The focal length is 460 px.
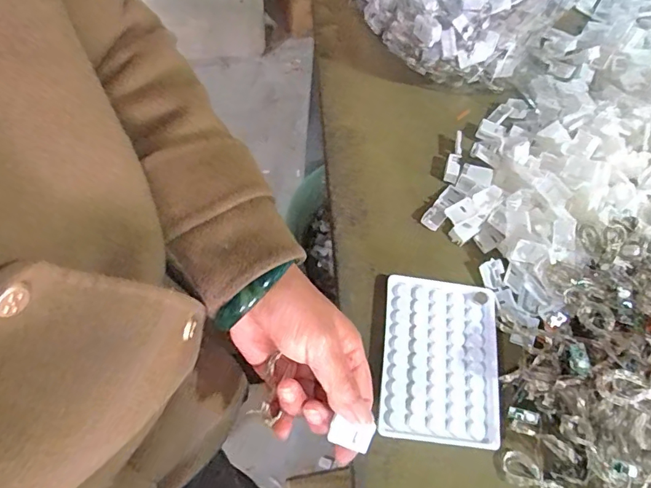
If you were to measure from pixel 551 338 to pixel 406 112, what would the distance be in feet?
0.87

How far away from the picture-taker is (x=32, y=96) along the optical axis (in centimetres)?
21.2

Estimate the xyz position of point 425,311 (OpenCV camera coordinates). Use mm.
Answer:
(85, 57, 389)

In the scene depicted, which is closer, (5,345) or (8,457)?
(8,457)

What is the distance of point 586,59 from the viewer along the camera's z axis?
502mm

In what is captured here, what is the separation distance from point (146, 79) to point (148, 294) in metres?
0.15

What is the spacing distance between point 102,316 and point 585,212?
390 millimetres

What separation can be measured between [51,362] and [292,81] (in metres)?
1.40

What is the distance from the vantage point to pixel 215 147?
318 mm

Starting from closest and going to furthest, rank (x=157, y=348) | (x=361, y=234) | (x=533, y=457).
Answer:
1. (x=157, y=348)
2. (x=533, y=457)
3. (x=361, y=234)

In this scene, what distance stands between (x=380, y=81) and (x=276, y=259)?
0.30 metres

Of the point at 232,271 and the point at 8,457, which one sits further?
the point at 232,271

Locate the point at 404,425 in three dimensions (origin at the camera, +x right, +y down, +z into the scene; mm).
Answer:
(60, 137, 348)

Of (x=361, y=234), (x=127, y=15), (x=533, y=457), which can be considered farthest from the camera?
(x=361, y=234)

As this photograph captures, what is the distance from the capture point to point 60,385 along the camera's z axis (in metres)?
0.20

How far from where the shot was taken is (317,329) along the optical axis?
0.29 meters

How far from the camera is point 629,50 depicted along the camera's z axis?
19.19 inches

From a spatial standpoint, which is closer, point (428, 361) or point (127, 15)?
point (127, 15)

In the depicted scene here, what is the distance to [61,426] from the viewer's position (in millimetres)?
193

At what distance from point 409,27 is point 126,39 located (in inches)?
10.64

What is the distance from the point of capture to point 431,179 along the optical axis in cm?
45.8

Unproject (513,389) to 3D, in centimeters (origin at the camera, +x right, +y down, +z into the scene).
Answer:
(15.5, 12.0, 37.4)

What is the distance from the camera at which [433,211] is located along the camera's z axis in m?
0.43
